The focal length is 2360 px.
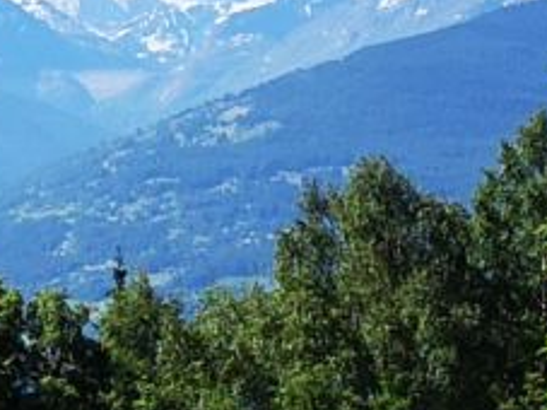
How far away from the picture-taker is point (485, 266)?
2341 inches

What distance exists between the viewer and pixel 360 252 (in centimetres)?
6141

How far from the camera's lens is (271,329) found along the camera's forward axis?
205ft

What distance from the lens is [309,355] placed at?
5559 cm

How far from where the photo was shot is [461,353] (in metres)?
51.7

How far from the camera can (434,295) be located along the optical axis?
2124 inches

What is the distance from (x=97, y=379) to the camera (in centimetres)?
4800

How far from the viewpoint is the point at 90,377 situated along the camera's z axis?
46.7 meters

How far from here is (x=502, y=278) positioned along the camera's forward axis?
57750 millimetres
